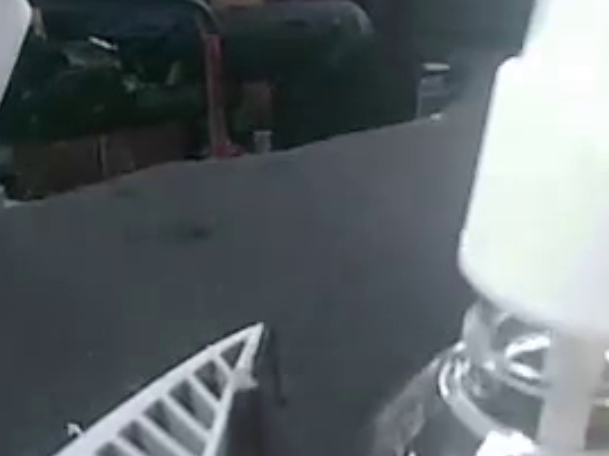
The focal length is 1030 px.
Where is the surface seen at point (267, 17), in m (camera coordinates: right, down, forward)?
(-0.066, -0.371, 1.808)

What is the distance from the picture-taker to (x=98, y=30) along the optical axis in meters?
1.758

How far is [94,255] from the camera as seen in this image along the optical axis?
36.0 cm

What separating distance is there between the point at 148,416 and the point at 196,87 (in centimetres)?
172.7

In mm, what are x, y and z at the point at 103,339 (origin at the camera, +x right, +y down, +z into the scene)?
(-58, 32, 307)

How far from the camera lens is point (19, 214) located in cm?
39.3

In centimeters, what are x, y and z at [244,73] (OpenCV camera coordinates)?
(-10.5, -27.1, 180.9)

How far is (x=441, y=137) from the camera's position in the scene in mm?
506

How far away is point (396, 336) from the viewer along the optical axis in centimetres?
31.4

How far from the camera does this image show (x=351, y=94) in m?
1.930

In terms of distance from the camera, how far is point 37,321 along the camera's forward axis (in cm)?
31.7

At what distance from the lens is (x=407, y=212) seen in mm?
411

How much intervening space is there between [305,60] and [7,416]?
1.612m

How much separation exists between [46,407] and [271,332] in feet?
0.230

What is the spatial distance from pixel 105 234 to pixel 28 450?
13.1cm

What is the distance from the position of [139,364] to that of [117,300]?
4.1cm

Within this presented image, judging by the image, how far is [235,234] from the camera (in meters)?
0.381
